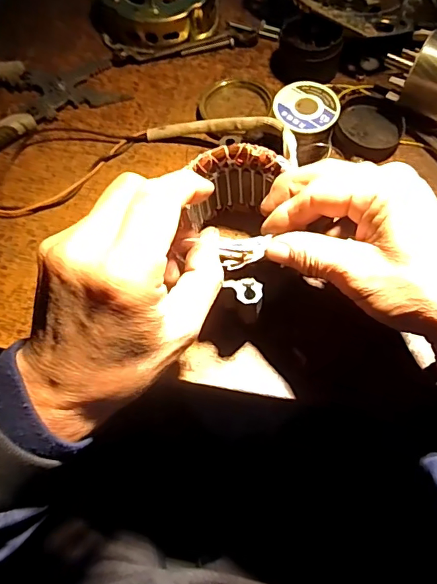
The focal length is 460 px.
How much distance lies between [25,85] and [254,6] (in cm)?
24.5

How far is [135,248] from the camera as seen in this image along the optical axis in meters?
0.212

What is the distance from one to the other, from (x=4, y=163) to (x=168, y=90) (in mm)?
163

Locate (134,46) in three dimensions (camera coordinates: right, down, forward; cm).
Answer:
(-8.0, -23.8, 46.3)

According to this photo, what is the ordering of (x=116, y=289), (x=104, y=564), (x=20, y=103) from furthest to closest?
(x=104, y=564), (x=20, y=103), (x=116, y=289)

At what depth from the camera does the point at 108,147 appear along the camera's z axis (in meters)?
0.423

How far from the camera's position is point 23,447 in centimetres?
23.8

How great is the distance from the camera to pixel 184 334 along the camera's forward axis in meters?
0.247

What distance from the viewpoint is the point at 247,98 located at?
0.433m

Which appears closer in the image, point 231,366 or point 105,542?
point 231,366

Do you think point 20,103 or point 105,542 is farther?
point 105,542

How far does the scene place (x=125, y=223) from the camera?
0.217 meters

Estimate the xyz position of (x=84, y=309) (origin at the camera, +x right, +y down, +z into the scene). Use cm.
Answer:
(-6.0, 0.8, 21.6)

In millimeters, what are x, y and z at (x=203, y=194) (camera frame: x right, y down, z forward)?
(-7, -51, 244)

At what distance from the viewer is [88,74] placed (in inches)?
17.98

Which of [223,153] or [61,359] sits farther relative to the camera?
[223,153]

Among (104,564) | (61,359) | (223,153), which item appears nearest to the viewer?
(61,359)

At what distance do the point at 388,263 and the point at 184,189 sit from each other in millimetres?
108

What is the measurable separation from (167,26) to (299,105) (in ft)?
0.565

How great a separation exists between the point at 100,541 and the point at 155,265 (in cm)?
45.7

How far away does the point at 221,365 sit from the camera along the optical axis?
332 millimetres

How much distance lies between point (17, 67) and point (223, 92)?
0.647ft

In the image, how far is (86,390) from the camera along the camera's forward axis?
0.232 metres
